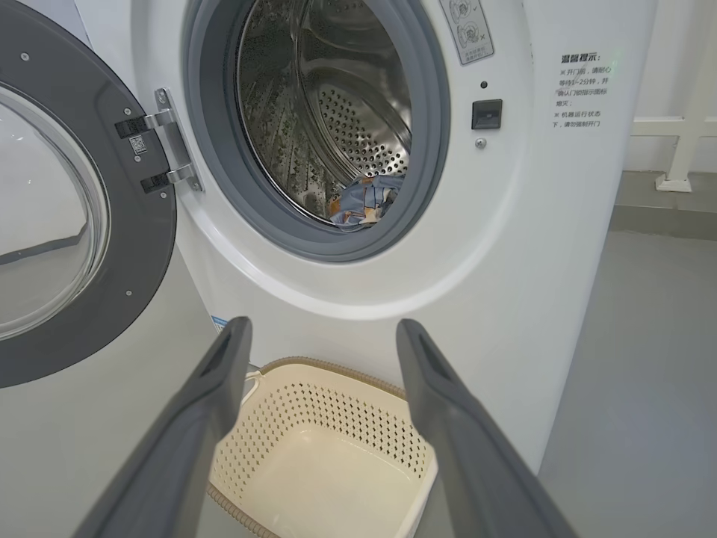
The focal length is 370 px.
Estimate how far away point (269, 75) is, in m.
0.574
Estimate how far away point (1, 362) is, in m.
0.437
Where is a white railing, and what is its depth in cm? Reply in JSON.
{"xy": [693, 125], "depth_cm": 75.6}
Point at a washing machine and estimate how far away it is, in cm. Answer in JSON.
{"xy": [109, 161], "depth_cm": 42.7}
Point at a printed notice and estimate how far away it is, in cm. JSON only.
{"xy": [584, 69], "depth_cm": 22.1}
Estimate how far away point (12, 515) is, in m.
0.534
